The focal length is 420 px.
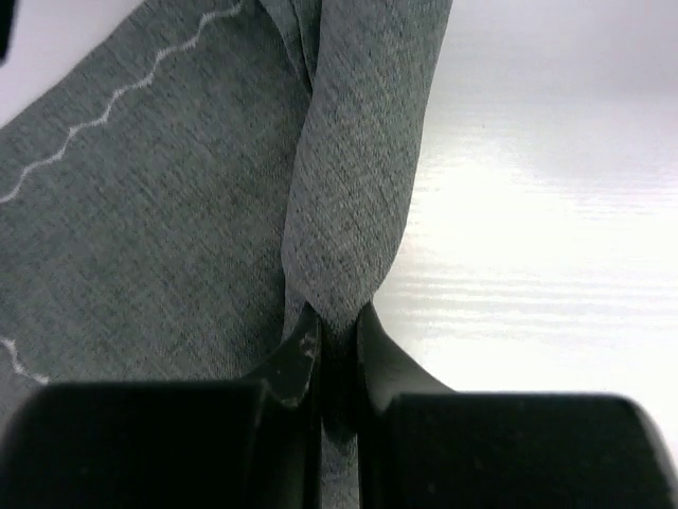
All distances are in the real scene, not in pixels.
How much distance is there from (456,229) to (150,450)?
147mm

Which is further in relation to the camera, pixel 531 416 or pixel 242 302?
pixel 242 302

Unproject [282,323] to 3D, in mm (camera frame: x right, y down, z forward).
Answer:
(-24, 26, 159)

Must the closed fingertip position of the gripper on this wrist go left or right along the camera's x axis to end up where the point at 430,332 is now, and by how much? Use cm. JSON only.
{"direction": "right", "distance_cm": 3.6}

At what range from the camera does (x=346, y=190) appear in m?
0.133

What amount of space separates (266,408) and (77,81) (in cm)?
18.6

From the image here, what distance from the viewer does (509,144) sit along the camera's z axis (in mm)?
165

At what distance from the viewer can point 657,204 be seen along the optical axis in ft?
0.536

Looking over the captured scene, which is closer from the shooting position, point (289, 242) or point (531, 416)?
point (531, 416)

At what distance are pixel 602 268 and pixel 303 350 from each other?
13.1 cm

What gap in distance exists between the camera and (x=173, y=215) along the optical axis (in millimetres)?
163

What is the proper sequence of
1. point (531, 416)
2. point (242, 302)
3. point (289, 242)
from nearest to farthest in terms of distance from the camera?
point (531, 416) → point (289, 242) → point (242, 302)

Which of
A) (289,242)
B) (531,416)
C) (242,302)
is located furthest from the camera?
(242,302)

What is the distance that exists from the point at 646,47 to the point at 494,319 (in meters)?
0.125

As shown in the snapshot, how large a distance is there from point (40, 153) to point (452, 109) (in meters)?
0.167

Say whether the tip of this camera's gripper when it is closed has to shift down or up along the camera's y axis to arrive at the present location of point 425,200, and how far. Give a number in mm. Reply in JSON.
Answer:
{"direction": "up", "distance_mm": 40}

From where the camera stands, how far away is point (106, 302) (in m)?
0.162

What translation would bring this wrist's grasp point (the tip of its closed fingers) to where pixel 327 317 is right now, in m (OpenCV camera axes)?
(-0.003, 0.000, -0.025)

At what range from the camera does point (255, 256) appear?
0.161 metres

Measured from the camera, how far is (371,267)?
134 millimetres

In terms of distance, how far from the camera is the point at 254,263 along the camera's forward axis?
0.161 meters

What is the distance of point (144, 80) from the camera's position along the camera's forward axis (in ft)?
0.548

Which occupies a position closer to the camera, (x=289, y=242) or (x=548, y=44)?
(x=289, y=242)

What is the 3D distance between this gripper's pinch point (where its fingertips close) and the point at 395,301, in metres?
0.027

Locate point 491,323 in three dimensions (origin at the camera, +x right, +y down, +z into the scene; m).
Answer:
(0.058, 0.027, 0.164)

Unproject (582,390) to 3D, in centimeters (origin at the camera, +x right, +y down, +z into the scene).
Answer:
(9.4, 5.3, 16.3)

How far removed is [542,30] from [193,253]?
0.165 metres
